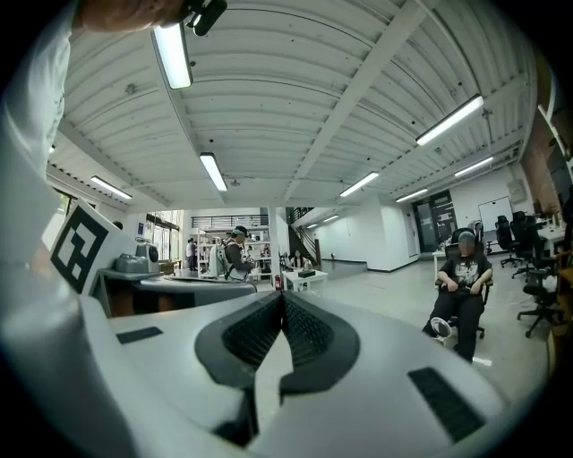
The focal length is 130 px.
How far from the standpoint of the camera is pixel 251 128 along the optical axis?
5.283ft

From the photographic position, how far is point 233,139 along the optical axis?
5.736ft

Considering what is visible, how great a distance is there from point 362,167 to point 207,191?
394.8 cm

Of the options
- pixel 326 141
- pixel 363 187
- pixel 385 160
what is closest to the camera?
pixel 326 141

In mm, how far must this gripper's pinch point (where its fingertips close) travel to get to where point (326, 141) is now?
2160

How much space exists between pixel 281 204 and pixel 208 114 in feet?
10.652

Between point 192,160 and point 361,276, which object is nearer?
point 192,160

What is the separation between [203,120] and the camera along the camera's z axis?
4.292 ft

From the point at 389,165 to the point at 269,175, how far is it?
9.173ft

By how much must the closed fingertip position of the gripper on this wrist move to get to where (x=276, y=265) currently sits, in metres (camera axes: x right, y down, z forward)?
(-0.277, 1.082, 3.752)

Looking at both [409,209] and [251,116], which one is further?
[409,209]

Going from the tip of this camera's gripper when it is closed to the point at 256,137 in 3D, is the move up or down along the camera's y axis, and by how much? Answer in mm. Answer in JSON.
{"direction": "up", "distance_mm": 1405}

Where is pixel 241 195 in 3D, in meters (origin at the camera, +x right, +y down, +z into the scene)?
(-1.339, -0.941, 3.878)

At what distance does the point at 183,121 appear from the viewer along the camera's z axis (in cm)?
109.7

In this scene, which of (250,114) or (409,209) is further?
(409,209)

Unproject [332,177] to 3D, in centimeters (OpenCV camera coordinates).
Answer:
(118.6, -124.9, 320.1)

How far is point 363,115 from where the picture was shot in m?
1.402

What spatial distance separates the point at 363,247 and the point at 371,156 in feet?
12.130

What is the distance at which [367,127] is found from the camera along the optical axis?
5.242ft

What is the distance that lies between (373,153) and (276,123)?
6.489 ft

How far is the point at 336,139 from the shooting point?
6.325 feet

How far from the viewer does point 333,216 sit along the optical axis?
5.802m

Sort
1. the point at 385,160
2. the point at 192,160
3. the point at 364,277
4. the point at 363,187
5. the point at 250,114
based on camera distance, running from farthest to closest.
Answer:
the point at 364,277, the point at 363,187, the point at 385,160, the point at 192,160, the point at 250,114

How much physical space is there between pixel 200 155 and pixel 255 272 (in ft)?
9.590

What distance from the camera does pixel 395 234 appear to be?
13.428ft

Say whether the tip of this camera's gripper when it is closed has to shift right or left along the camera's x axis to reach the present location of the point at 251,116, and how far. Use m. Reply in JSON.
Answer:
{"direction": "left", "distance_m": 0.440}

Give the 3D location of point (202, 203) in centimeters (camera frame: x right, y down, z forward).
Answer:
(-251.6, -70.4, 367.3)
